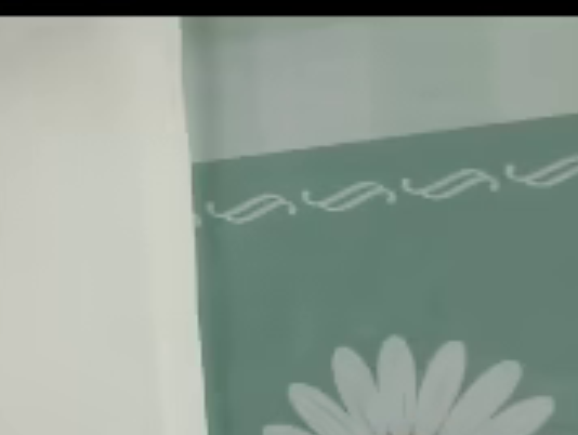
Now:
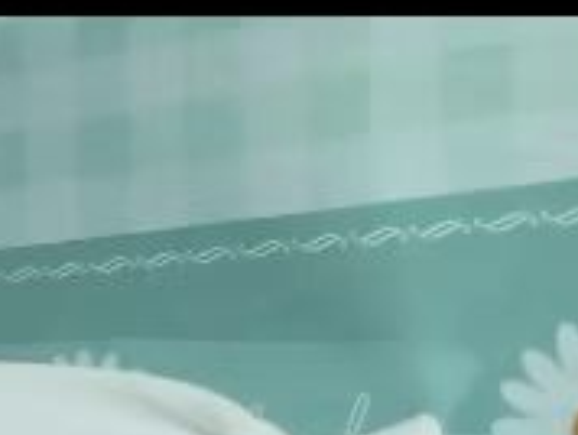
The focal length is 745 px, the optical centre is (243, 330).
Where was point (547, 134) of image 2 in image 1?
[309, 64]
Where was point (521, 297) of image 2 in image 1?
[286, 308]
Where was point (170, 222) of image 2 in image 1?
out of view
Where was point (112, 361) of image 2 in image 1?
out of view
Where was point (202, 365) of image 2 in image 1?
out of view
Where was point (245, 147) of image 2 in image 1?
out of view
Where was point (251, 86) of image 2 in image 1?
out of view
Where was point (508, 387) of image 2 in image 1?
[276, 430]
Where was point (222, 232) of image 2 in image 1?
out of view
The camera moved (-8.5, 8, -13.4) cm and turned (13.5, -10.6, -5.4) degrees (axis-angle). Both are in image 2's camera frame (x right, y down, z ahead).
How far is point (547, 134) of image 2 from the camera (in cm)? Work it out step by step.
In image 1: (309, 64)
Lens distortion: small
Corrected for the turn = (309, 64) rotated by (-13.5, 10.6, 5.4) degrees = (461, 258)
Parallax in y = 258 - 134 = 124 px
Pixels from centre = 258 - 330 = -72 px
Depth = (focal length * move down - pixels from centre * move ahead) / parallax = (745 * 8 - (-72) * (-13.4)) / 124 = (5960 - 964.8) / 124 = 4995.2 / 124 = 40.3 cm
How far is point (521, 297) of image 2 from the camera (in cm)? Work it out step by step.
In image 1: (286, 308)
Lens distortion: small
Corrected for the turn = (286, 308) rotated by (-13.5, 10.6, 5.4) degrees = (424, 499)
Parallax in y = 499 - 297 = 202 px
Pixels from centre = 499 - 330 = 169 px
Depth = (focal length * move down - pixels from centre * move ahead) / parallax = (745 * 8 - 169 * (-13.4)) / 202 = (5960 - (-2264.6)) / 202 = 8224.6 / 202 = 40.7 cm
